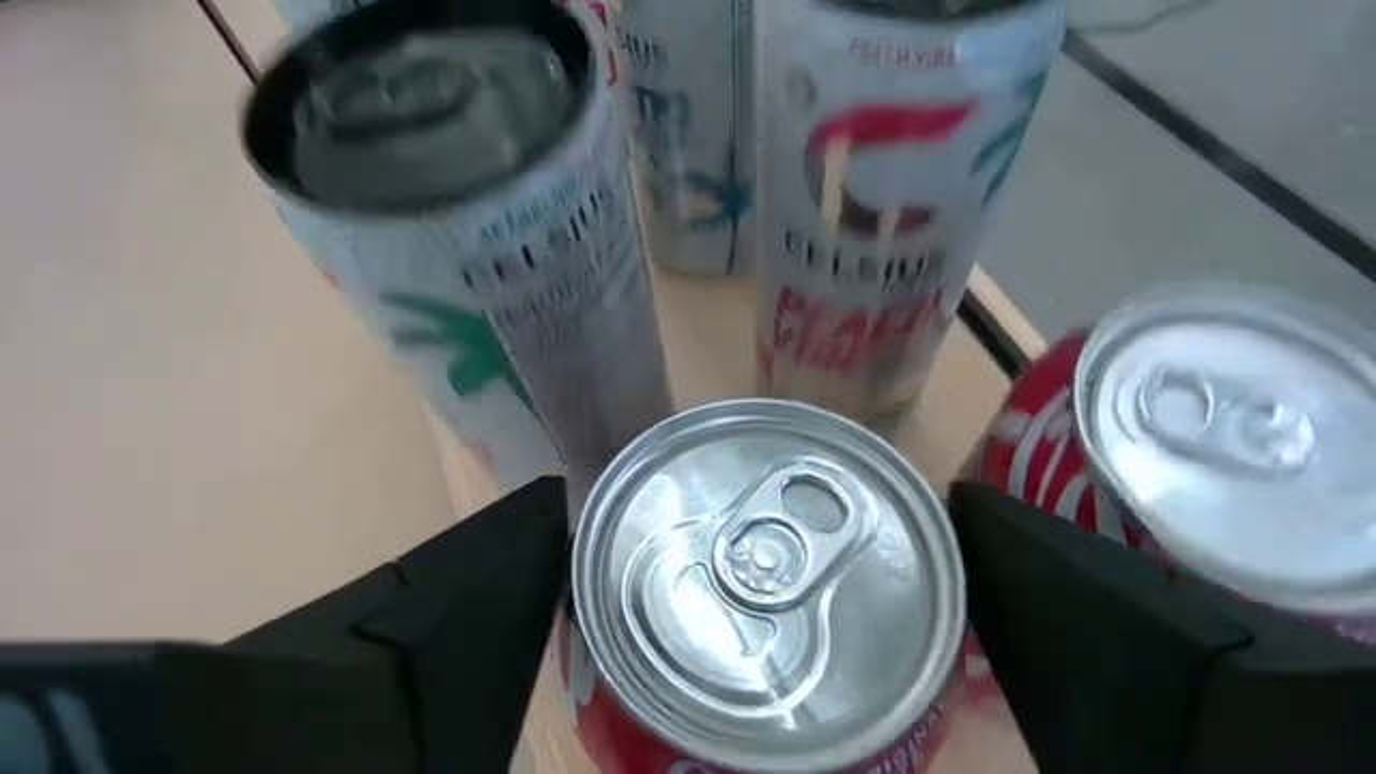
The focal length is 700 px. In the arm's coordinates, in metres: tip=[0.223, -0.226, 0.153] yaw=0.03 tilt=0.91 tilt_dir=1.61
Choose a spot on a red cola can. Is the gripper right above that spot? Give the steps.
Red cola can: at (766, 547)
Going straight down, the gripper lands at: (762, 508)
Error right in the image ~ 0.000 m
Error up in the image ~ -0.010 m
Image right, in the arm's axes = (cos(yaw), sin(yaw)) = (cos(0.03), sin(0.03)) = (1.000, 0.030)
Image up, in the arm's axes = (-sin(yaw), cos(yaw)) = (-0.030, 1.000)
Move = error right * image right + error up * image up = 0.000 * (1.000, 0.030) + (-0.010) * (-0.030, 1.000) = (0.000, -0.010) m
Target = tip + move = (0.223, -0.226) + (0.000, -0.010) = (0.223, -0.236) m
Length of the move = sqrt(0.000**2 + (-0.010)**2) = 0.010 m
Lined up (within 0.02 m)? 0.010 < 0.02, so yes
